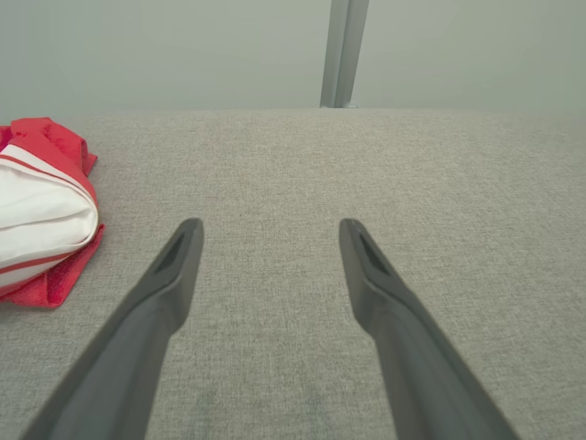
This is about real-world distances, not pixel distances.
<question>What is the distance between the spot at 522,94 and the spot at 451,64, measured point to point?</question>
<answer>206 millimetres.</answer>
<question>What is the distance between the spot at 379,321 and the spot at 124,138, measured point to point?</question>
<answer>319 millimetres.</answer>
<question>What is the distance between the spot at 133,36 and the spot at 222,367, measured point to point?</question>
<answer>636 millimetres.</answer>
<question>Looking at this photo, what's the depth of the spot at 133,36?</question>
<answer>581 millimetres.</answer>
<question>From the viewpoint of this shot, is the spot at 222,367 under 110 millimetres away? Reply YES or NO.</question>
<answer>NO.</answer>
